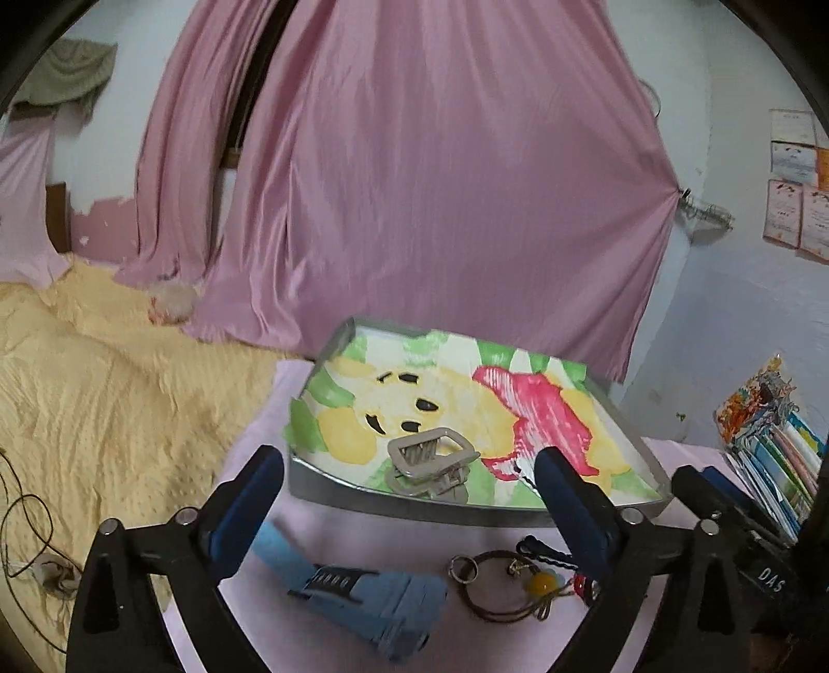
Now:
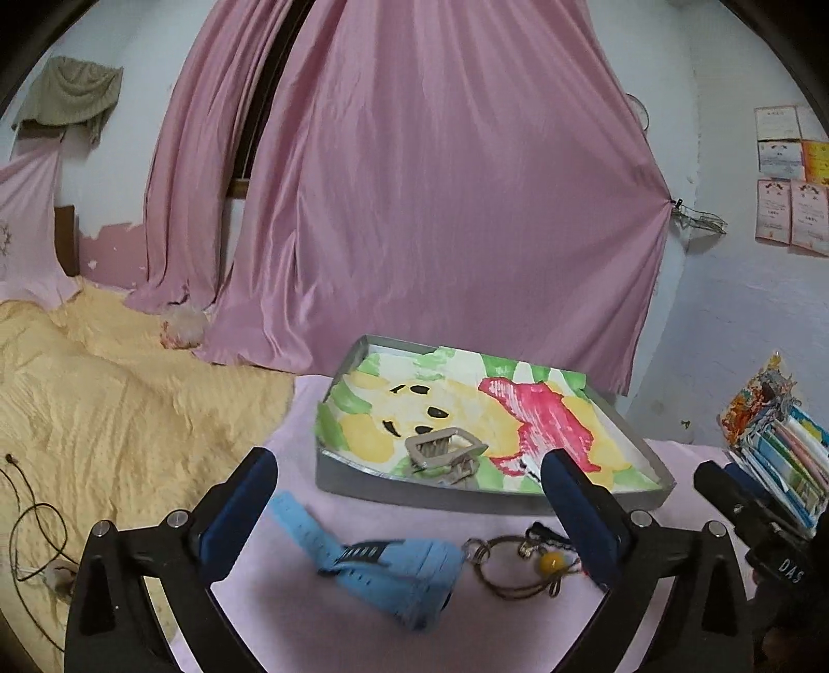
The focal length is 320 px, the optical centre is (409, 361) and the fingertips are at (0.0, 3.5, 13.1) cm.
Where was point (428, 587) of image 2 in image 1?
[402, 631]
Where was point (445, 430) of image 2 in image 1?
[433, 431]
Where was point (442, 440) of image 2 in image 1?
[429, 442]
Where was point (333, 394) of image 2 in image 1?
[312, 386]
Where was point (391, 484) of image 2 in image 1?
[371, 496]
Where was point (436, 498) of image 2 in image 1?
[420, 510]
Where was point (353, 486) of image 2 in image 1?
[328, 496]
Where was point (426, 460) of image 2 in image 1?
[410, 468]
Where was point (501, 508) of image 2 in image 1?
[492, 520]
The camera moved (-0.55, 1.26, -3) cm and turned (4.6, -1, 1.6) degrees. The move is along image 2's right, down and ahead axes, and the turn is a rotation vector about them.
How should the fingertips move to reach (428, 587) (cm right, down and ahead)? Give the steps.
In image 1: (402, 631)
Lens distortion: too large to triangulate
Depth ≈ 11.1 cm
Right of the camera ≈ 0.8 cm
Down from the camera ≈ 9.6 cm
From the fingertips = (right, down, depth) − fingertips = (0.8, 9.6, 11.1) − (0.0, 3.5, 13.1) = (0.8, 6.1, -2.0) cm
If I closed now, would that point be between the fingertips? no
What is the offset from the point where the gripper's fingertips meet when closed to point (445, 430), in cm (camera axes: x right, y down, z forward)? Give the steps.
In image 1: (433, 431)
Lens distortion: small
Without the rotation = (433, 431) rotated by (-4.6, 1, -1.6) degrees = (442, 458)
Disparity in y = 458 − 430 = 28 px
Pixels from centre = 458 − 361 = 97 px
Depth = (focal length × move down − pixels from centre × move ahead) ÷ disparity = (320 × 1.26 − 97 × (-3)) ÷ 28 = (403.2 − (-291)) ÷ 28 = 694.2 ÷ 28 = 24.8 cm
Right of the camera ≈ 2.8 cm
Down from the camera ≈ 5.5 cm
From the fingertips = (right, down, depth) − fingertips = (2.8, 5.5, 24.8) − (0.0, 3.5, 13.1) = (2.8, 2.0, 11.7) cm
If I closed now, would that point be between the fingertips? no
